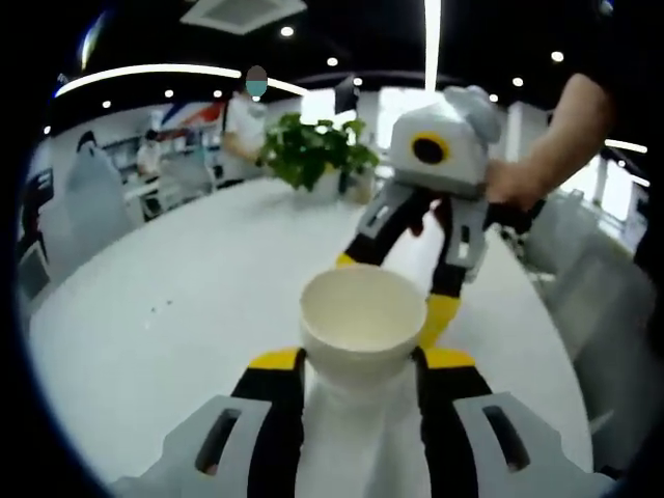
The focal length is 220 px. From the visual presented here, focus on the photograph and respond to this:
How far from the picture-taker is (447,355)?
0.10 meters

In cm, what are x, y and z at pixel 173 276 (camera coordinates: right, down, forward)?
(-33.6, 3.9, 30.7)

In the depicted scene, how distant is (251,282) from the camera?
0.32 metres

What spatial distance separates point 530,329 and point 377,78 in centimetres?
551.8

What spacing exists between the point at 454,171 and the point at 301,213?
1.744 ft

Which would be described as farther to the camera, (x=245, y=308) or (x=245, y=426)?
(x=245, y=308)

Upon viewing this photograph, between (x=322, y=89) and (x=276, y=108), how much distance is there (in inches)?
49.47

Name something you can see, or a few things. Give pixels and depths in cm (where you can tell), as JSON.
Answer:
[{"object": "long curved light strip", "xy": [156, 68]}, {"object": "leafy potted plant", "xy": [314, 154], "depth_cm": 57.0}, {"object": "broad white round table", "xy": [187, 301], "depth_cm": 25.9}]

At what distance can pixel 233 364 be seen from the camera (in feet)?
0.61

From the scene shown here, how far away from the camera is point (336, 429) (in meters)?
0.14

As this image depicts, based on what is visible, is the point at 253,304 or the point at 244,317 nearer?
the point at 244,317

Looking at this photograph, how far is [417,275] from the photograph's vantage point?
1.157 feet

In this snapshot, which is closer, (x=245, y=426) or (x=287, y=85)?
(x=245, y=426)

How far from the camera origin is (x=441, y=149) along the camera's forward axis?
12.8 centimetres

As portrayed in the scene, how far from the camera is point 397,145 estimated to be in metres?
0.15

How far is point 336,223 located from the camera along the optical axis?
0.54 m

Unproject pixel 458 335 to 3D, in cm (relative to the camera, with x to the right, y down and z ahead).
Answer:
(12.7, 9.9, 23.7)

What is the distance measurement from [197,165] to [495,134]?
2706mm
